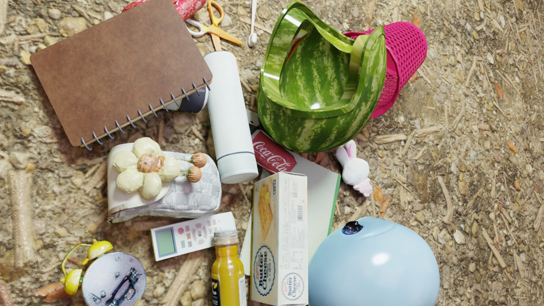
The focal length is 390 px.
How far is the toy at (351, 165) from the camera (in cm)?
83.6
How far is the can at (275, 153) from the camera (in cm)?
71.5
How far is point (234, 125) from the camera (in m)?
0.646
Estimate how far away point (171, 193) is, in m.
0.532
